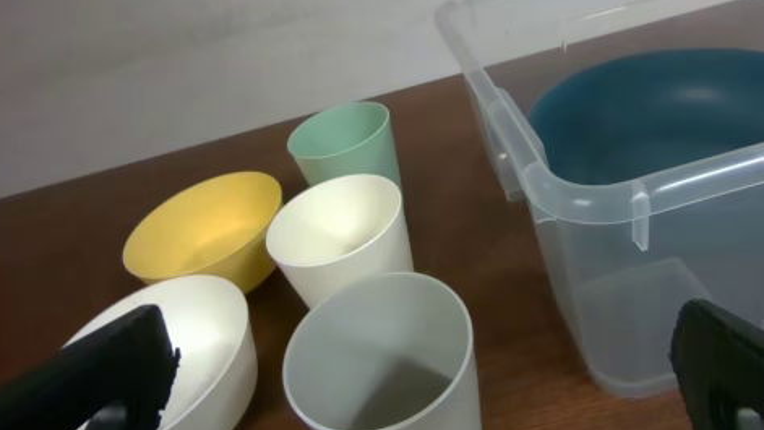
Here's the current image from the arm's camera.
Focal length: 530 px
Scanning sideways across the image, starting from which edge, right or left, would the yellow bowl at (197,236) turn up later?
right

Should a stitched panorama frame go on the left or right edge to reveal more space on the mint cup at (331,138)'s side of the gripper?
left

